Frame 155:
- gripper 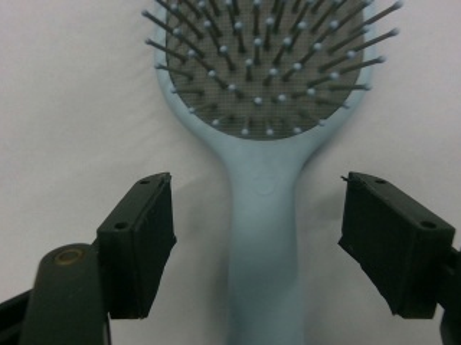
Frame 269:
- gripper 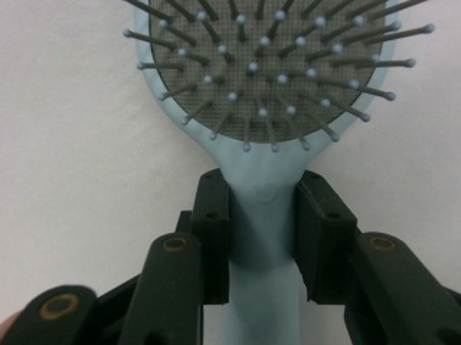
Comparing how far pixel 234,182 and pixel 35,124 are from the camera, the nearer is pixel 234,182.
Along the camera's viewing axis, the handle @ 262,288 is 3.4 inches out.
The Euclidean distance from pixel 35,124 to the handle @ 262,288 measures 3.9 inches.
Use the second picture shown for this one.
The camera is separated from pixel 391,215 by 4.3 inches.
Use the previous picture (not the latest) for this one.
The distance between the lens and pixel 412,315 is 2.8 inches.
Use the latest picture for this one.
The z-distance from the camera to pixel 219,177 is 3.6 inches.
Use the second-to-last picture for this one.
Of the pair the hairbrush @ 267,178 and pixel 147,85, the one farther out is pixel 147,85.
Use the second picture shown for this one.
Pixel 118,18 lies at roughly 4.1 inches from the camera.
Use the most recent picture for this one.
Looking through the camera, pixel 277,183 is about 3.3 inches away.
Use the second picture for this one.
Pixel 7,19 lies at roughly 4.2 inches from the camera.
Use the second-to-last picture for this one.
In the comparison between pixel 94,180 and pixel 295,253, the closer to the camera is pixel 295,253.
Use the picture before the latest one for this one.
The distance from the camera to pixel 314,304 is 4.7 inches.
